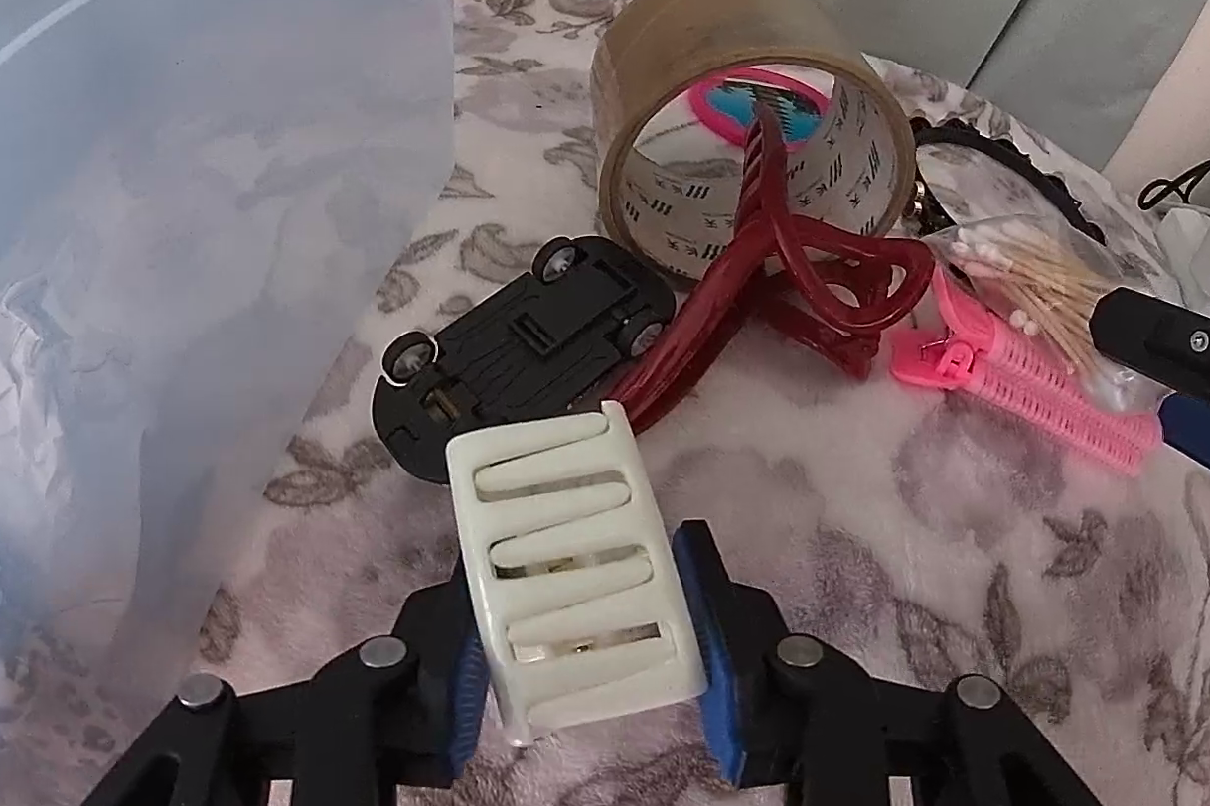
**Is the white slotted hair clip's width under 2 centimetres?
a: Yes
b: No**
b: No

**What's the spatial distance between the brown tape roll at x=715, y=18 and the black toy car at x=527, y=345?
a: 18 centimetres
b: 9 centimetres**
b: 9 centimetres

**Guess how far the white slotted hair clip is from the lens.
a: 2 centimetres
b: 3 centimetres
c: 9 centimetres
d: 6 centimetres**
c: 9 centimetres

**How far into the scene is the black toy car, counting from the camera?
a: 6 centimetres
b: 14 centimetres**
b: 14 centimetres

